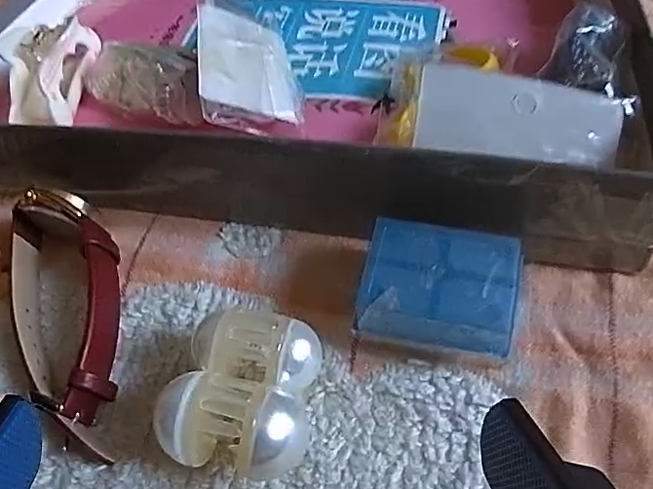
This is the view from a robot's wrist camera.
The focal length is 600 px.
the on-screen vertical direction for getting the box at [294, 189] to the watch is down
To sit at the horizontal centre of the frame, the watch should move right.
In this photo, the way the box at [294, 189] must go, left or right, to reach the watch is left.
Moving the pearl clip over to the watch requires a horizontal shift in the frame to the left.
The vertical direction in the picture that takes the box at [294, 189] to the pearl clip is down.
